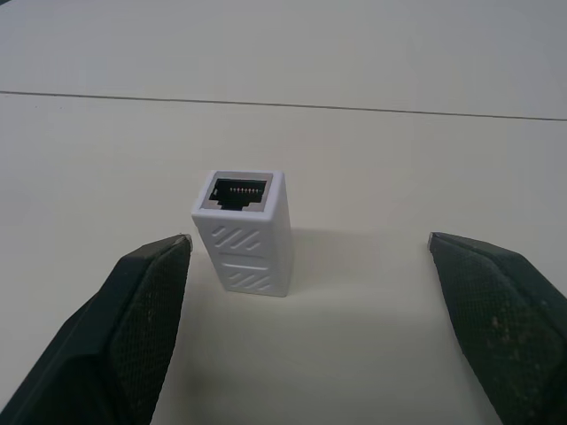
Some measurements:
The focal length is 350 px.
Input: Grasp planning: width of the white coupler in meters? Format: JSON
Output: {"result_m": 0.027}
